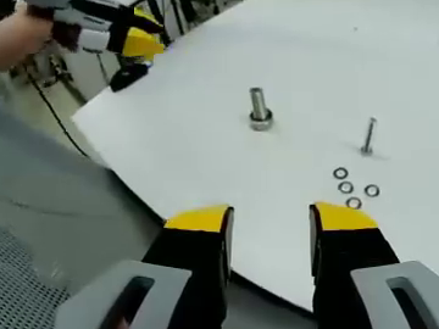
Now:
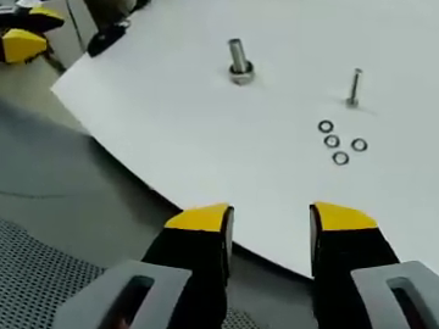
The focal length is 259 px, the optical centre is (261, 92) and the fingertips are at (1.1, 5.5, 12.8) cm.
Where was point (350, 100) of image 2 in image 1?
[364, 148]
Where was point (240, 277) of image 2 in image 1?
[247, 308]
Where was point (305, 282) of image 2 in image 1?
[311, 317]
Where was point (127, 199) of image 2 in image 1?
[144, 233]
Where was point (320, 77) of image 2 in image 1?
[336, 125]
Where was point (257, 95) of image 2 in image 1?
[275, 142]
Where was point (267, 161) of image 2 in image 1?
[282, 205]
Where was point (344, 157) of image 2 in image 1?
[357, 202]
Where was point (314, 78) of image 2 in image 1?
[330, 126]
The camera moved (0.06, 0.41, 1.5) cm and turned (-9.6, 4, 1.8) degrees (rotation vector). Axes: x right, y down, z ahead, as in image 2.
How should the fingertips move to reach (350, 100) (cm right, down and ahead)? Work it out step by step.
Same point in image 1: (364, 148)
Lens distortion: small
With the camera's turn undone = (364, 148) rotated by (9.6, -4, -1.8) degrees = (343, 100)
Shift in x = 343 - 350 = -7 px, too small to triangulate
Depth by eye ≈ 32.2 cm
Right of the camera ≈ 11.5 cm
Down from the camera ≈ 1.1 cm
Offset = (right, down, depth) - fingertips = (11.5, 1.1, 32.2) - (1.1, 5.5, 12.8) = (10.4, -4.4, 19.4) cm
Between the fingers? no
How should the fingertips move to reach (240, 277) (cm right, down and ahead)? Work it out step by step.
Same point in image 1: (247, 308)
Lens distortion: too large to triangulate
Depth by eye ≈ 20.2 cm
Right of the camera ≈ -2.0 cm
Down from the camera ≈ 17.9 cm
Offset = (right, down, depth) - fingertips = (-2.0, 17.9, 20.2) - (1.1, 5.5, 12.8) = (-3.1, 12.4, 7.4) cm
Between the fingers? no
